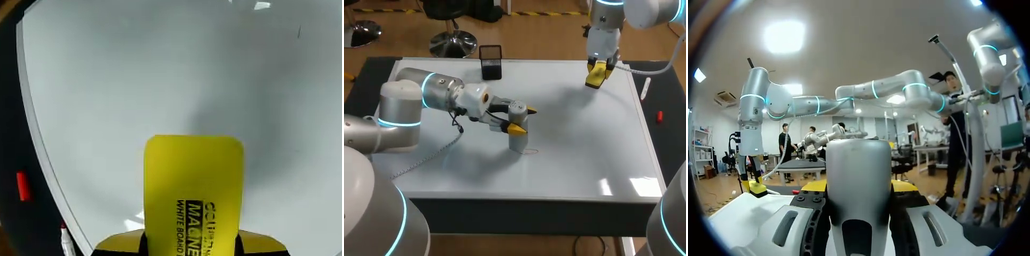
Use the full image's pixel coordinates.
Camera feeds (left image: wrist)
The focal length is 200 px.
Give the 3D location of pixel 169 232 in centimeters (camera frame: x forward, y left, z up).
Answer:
(8.6, 0.1, -4.8)

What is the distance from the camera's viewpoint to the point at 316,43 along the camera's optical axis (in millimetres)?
182

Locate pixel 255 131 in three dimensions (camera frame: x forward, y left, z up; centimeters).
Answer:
(18.1, -8.0, -0.2)

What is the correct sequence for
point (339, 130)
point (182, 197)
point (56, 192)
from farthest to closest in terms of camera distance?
1. point (56, 192)
2. point (339, 130)
3. point (182, 197)

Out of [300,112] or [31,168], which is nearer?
[300,112]

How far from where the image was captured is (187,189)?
8.8 cm

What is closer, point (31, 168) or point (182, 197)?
point (182, 197)

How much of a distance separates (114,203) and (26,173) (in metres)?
0.148

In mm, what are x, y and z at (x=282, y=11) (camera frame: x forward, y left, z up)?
(193, -132, 150)

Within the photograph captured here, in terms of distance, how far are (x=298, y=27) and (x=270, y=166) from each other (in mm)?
171

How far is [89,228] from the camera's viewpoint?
194 mm

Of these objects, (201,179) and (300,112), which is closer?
(201,179)

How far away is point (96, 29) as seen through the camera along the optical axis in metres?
0.227

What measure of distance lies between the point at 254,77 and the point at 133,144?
0.138 metres

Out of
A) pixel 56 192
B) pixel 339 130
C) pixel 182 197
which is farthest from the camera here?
pixel 56 192

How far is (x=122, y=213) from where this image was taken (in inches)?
7.47

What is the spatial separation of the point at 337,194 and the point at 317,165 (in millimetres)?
47

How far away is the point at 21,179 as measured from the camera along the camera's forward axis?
21.6cm

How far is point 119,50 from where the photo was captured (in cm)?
21.6

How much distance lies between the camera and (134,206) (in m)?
0.189

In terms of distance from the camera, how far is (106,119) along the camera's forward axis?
0.676 ft

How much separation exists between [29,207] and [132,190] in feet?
0.565

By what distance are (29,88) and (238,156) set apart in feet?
0.935
